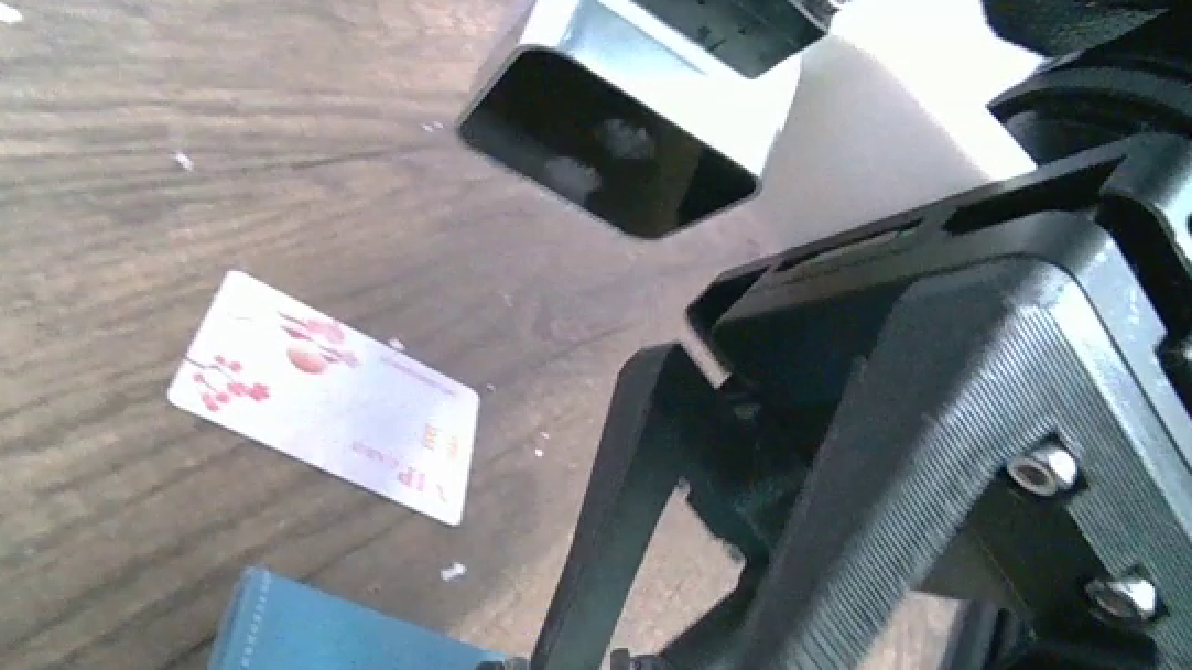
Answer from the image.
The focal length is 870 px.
Tell me the distance from the camera to the white card.
A: 241 millimeters
B: 125 millimeters
C: 464 millimeters
D: 893 millimeters
A
How long is the white card, measured along its longest visible side?
A: 149 millimeters
B: 28 millimeters
C: 49 millimeters
D: 85 millimeters
D
